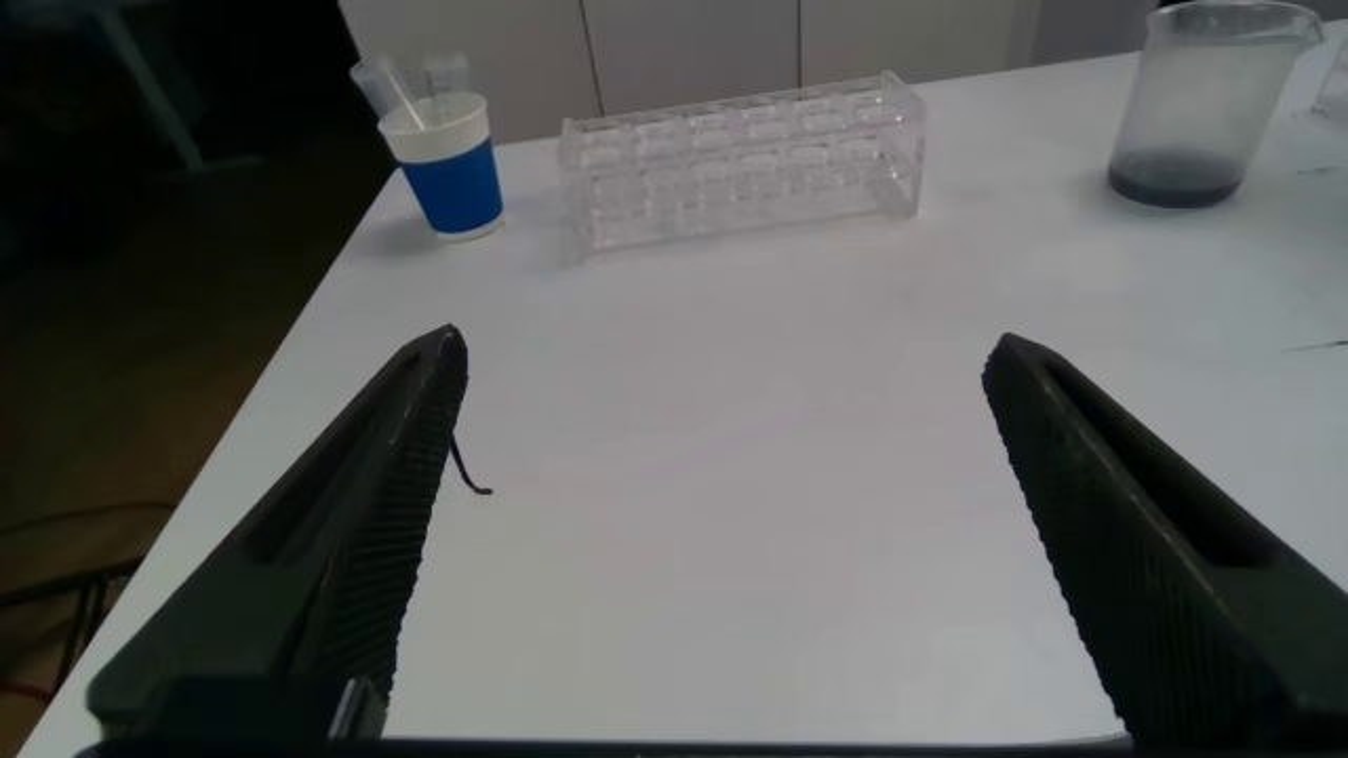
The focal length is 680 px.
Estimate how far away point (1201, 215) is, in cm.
41.9
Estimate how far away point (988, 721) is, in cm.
22.5
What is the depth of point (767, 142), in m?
0.447
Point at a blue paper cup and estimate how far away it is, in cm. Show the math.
Pixel: (443, 154)
Opposite edges: (429, 103), (466, 239)
Size in the image = sqrt((466 - 429)^2 + (239 - 103)^2) = 141 px
Actual size ≈ 10.0 cm
Distance = focal length * actual size / size in the image = 680 * 10.0 / 141 = 48.2 cm
